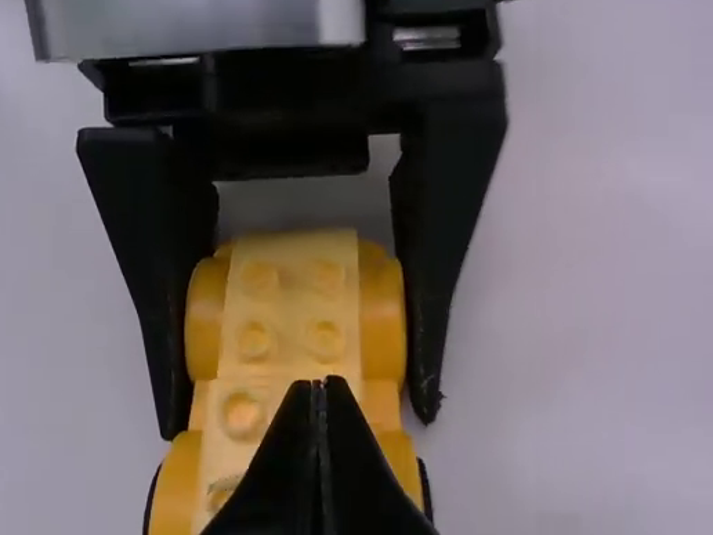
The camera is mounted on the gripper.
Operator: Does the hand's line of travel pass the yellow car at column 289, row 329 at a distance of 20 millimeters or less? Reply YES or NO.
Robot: YES
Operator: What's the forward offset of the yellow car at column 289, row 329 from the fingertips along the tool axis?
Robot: ~30 millimeters
